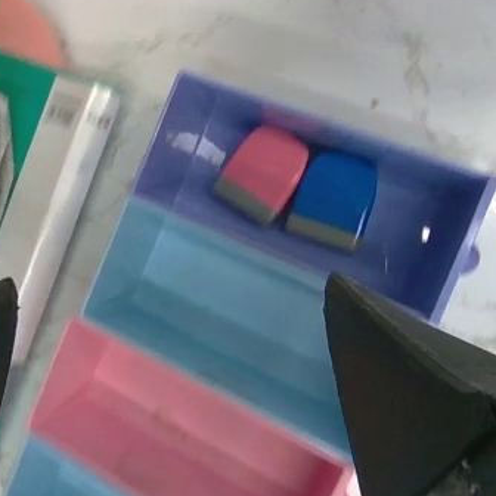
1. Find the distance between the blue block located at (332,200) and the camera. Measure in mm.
Depth: 329 millimetres.
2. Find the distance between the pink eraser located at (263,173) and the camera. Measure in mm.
Depth: 342 millimetres.
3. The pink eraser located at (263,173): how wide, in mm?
Approximately 42 millimetres.
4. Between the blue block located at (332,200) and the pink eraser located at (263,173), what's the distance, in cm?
My estimate is 4.3 centimetres.
